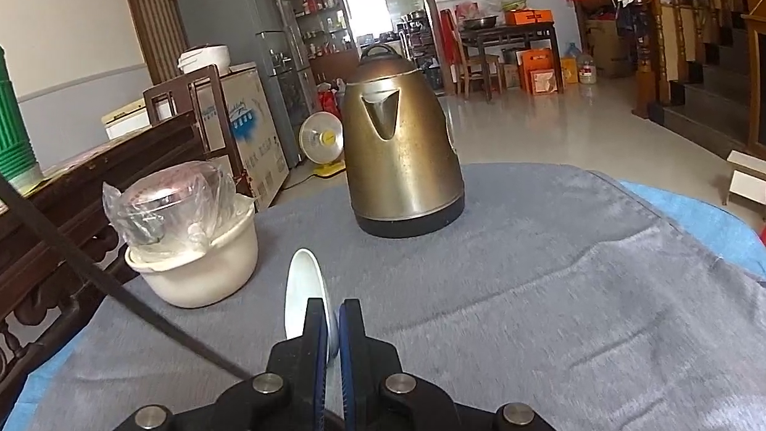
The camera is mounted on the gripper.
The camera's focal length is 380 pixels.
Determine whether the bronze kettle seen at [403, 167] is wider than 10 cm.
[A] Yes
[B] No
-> A
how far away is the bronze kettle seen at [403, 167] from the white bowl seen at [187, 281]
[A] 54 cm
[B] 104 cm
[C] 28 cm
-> C
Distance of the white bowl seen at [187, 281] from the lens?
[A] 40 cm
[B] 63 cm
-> A
